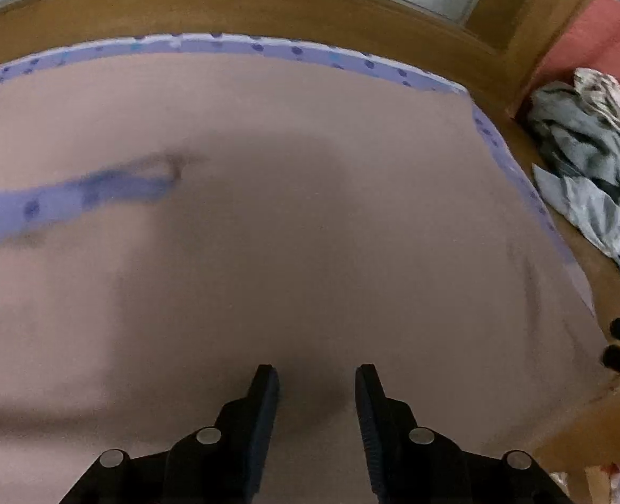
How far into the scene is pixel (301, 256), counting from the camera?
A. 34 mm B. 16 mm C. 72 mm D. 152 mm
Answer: D
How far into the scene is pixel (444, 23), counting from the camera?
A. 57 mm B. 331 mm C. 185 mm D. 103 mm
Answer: B
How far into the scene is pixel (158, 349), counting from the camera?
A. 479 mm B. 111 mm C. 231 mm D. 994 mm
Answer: B
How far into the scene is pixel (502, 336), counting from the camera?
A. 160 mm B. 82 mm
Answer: A
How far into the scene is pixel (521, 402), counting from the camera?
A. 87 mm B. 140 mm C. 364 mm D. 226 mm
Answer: B
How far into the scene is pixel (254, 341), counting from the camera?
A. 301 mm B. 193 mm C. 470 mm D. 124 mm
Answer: D
